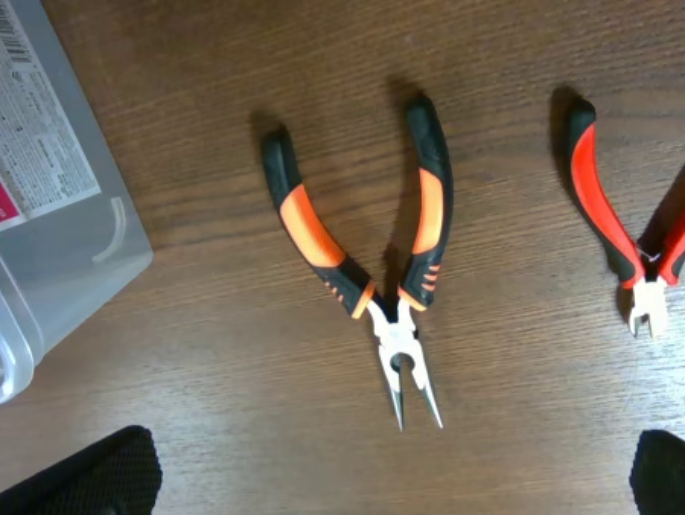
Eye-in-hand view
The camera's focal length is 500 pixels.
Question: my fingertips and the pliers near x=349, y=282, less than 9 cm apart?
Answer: Nope.

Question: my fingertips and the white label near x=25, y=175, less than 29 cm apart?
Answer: Yep.

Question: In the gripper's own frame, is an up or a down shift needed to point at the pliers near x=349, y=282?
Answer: Down.

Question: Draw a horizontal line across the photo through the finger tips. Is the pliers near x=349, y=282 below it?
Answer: Nope.

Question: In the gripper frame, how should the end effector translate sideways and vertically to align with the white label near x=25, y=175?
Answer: Left by 13.4 cm; up by 3.0 cm.

